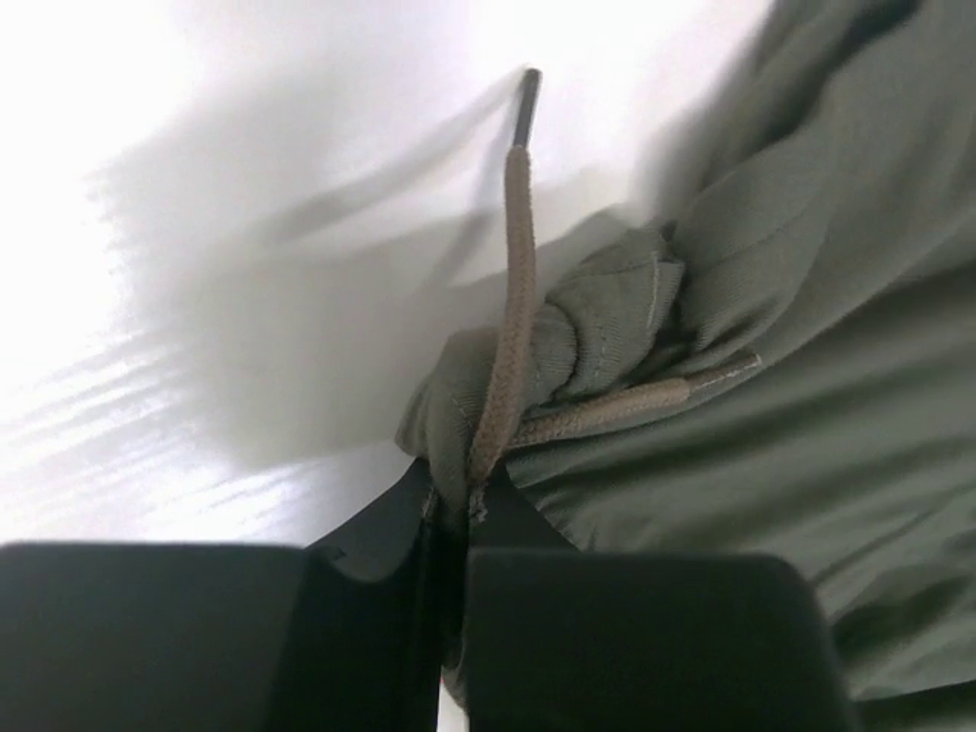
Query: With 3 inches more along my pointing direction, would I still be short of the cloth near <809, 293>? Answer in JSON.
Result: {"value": false}
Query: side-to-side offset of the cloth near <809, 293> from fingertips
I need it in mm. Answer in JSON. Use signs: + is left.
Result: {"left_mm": -92}
